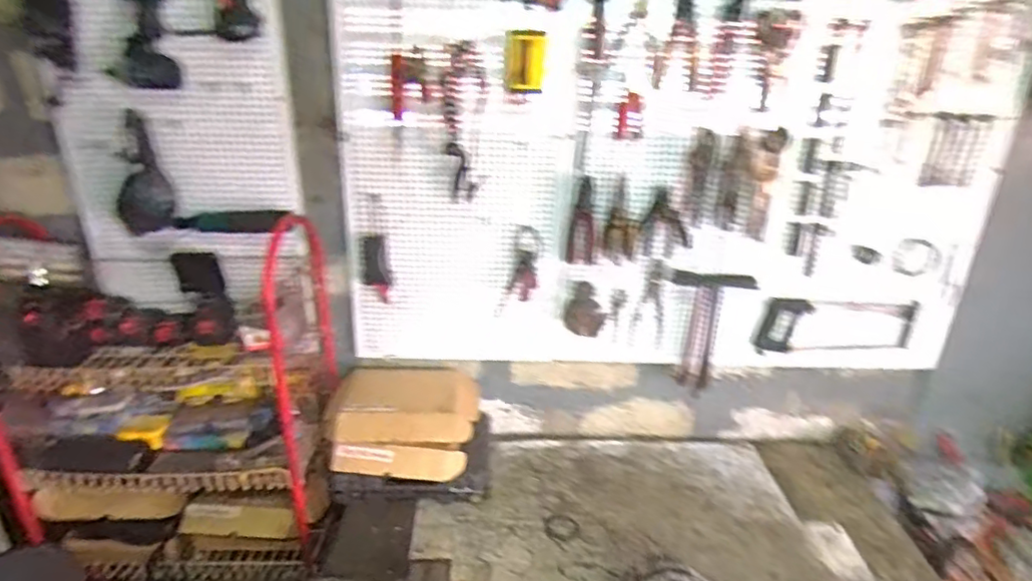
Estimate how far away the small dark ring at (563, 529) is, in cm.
139.2
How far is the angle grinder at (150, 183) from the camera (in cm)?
128.4
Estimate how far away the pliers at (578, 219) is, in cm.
143.7
